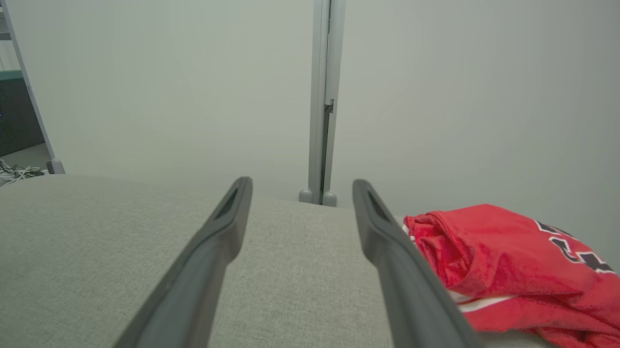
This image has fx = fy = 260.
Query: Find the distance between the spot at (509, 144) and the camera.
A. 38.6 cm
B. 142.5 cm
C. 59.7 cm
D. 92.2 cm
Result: C. 59.7 cm
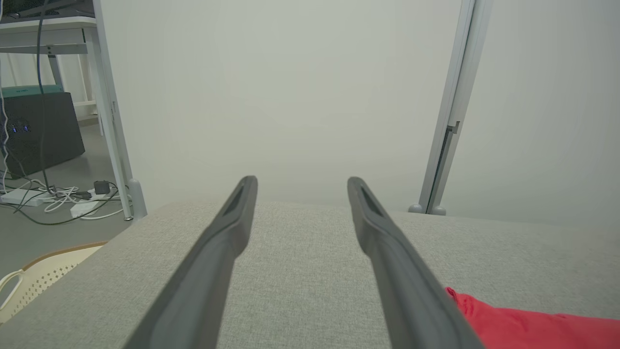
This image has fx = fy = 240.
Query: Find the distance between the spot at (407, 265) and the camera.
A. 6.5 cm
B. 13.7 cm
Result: A. 6.5 cm
